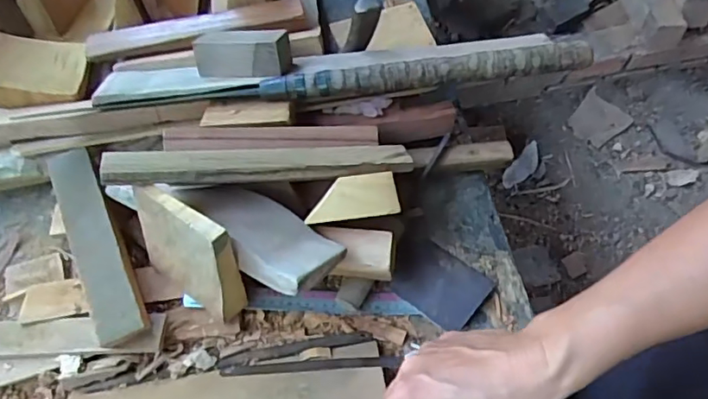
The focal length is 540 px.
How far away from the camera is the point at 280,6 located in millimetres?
752

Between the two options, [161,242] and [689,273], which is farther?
[161,242]

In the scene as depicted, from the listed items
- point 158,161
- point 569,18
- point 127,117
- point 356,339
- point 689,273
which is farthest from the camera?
point 569,18

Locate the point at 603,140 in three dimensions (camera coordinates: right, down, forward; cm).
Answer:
(69.0, -16.3, 150.0)

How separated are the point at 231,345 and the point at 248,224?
140mm

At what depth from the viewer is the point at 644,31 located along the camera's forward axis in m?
1.490

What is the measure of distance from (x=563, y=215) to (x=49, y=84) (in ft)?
3.808

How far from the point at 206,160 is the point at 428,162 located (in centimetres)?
27.5

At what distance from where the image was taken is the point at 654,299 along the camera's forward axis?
307 millimetres

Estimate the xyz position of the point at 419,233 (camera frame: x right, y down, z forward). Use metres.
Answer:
(0.080, 0.042, 0.666)

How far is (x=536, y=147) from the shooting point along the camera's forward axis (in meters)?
1.437

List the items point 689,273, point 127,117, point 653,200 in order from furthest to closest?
point 653,200 > point 127,117 > point 689,273

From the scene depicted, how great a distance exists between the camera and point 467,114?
60.88 inches

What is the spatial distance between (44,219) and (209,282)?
29.4cm

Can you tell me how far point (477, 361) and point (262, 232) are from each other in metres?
0.289

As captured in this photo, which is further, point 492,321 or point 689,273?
point 492,321

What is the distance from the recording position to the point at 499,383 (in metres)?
0.321

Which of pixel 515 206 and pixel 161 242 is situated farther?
pixel 515 206

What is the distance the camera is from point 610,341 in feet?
1.020

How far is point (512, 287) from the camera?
2.085 feet

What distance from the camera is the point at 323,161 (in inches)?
22.71

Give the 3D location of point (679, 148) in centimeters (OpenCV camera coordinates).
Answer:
(88.1, -13.7, 146.8)
